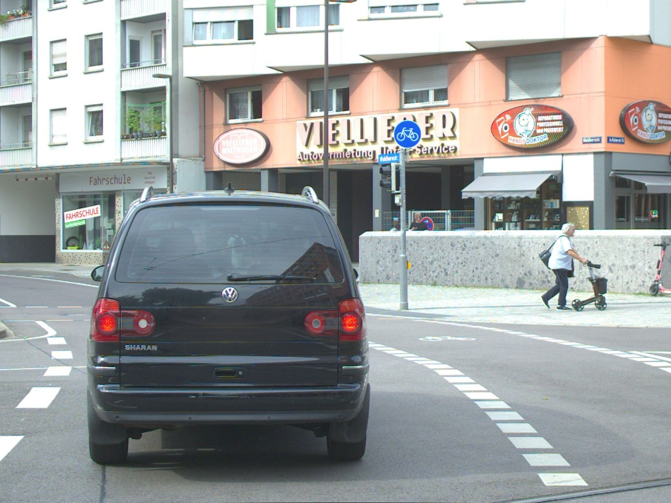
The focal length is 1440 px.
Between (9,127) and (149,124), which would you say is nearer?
(149,124)

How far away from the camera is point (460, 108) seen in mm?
45982

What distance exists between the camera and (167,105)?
5685 cm

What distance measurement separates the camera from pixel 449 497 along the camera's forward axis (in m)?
8.25

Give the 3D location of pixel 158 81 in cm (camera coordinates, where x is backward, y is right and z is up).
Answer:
(-5516, -681, 647)

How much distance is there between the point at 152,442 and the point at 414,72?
39.5 m

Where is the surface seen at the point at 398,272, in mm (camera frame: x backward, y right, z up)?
(-38417, 1683, -548)

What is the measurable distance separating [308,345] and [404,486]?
1131 mm

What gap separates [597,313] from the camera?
91.3 feet

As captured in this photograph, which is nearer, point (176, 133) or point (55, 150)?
point (176, 133)

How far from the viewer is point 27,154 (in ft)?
203

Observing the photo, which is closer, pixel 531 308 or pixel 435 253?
pixel 531 308

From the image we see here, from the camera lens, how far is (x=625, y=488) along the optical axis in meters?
8.56

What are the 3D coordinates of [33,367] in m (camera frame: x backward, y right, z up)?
(-15.74, -3.31, -1.27)

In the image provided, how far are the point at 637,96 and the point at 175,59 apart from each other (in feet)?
69.4

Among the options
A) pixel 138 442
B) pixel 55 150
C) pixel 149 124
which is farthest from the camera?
pixel 55 150

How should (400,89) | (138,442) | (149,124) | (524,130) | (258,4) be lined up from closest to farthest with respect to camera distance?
(138,442)
(524,130)
(400,89)
(258,4)
(149,124)

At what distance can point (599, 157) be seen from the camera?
42.4 metres

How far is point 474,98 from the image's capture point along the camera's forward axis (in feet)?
150

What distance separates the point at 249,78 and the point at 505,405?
1662 inches

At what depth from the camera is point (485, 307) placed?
29.6 meters

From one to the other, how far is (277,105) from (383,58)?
5.92m

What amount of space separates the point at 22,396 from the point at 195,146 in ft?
138
